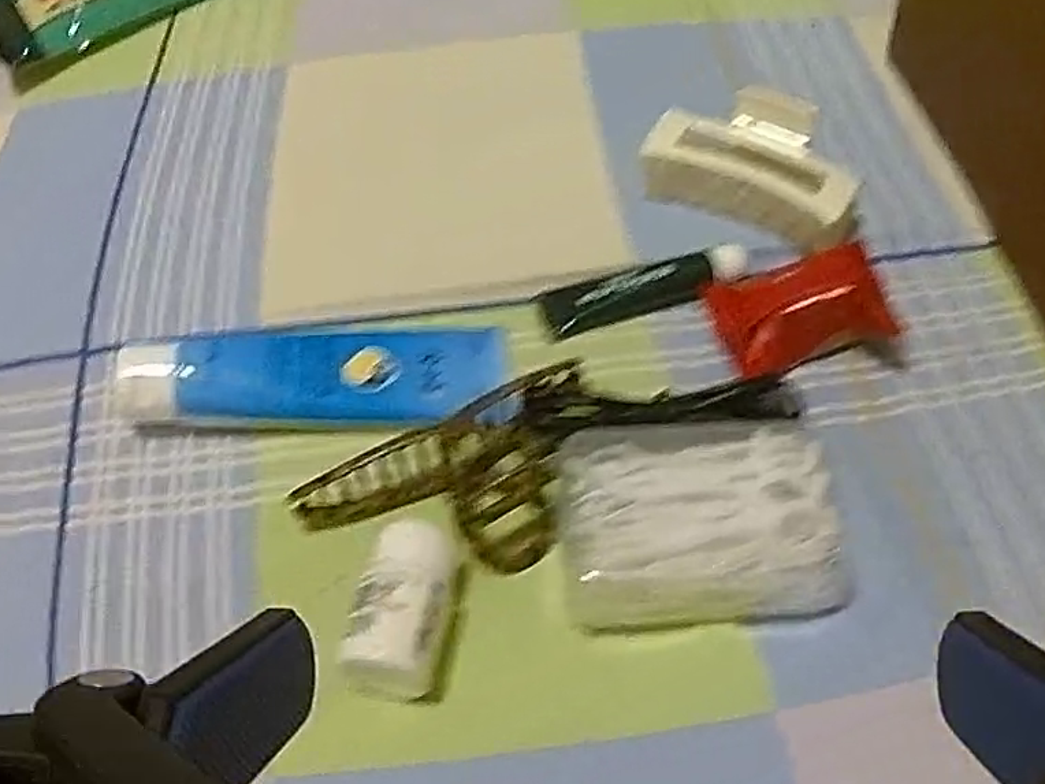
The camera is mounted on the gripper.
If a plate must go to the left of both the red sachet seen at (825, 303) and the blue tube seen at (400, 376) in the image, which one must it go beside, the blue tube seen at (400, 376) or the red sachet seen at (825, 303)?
the blue tube
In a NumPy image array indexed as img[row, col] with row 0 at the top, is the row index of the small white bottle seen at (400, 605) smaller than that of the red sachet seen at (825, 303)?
no
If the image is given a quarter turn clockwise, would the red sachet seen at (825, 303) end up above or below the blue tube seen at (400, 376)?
below
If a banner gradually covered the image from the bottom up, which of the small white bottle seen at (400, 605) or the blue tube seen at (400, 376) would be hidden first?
the small white bottle
